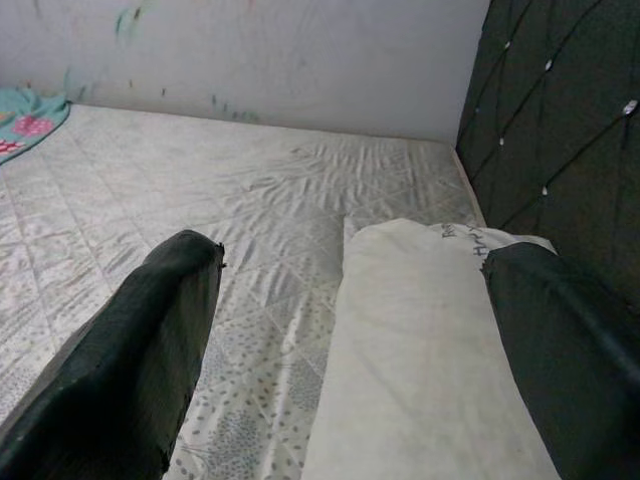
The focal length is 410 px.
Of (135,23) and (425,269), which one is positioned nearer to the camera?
(425,269)

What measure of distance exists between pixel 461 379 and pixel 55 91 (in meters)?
1.614

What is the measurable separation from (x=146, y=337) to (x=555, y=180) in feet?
2.209

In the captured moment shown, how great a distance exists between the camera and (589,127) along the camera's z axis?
0.536 metres

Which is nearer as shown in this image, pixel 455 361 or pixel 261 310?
pixel 455 361

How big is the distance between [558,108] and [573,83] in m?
0.044

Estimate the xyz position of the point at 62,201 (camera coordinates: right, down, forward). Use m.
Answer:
(-0.551, -0.083, 0.876)

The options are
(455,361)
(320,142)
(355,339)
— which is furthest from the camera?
(320,142)

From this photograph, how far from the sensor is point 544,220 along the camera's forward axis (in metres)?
0.631

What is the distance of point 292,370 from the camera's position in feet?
1.839

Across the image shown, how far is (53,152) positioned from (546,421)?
4.147 ft

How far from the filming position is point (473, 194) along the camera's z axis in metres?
0.985

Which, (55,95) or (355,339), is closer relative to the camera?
(355,339)

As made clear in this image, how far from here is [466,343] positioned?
1.313 feet

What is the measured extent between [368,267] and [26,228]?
666 millimetres

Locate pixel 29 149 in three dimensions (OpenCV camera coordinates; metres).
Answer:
(-0.765, -0.240, 1.078)

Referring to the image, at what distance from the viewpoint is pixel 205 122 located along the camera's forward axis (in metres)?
1.317

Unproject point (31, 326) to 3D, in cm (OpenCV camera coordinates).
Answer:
(-41.4, 12.5, 59.0)

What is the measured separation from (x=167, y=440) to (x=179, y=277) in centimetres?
3.0

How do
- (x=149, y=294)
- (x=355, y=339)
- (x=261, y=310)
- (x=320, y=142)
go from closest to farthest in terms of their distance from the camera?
(x=149, y=294)
(x=355, y=339)
(x=261, y=310)
(x=320, y=142)

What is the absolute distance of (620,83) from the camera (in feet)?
1.591

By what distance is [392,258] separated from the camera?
1.863 ft

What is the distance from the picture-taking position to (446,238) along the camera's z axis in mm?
576
